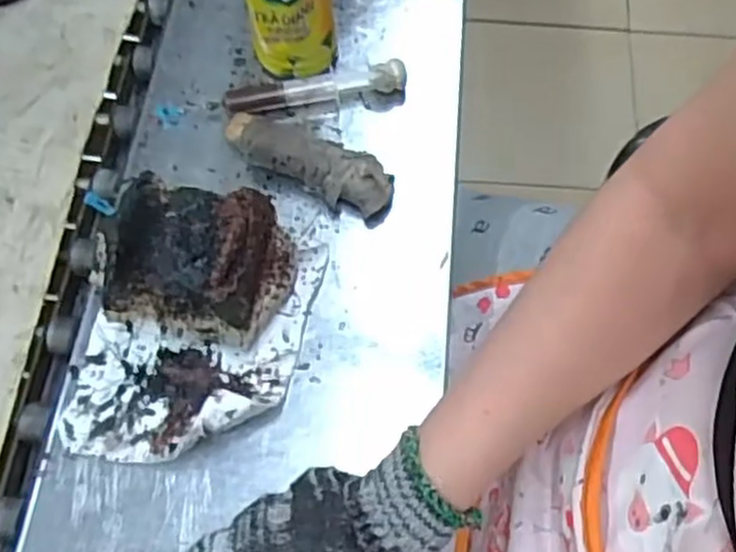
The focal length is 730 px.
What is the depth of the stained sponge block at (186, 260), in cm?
43.0
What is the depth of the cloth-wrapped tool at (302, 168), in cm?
50.1
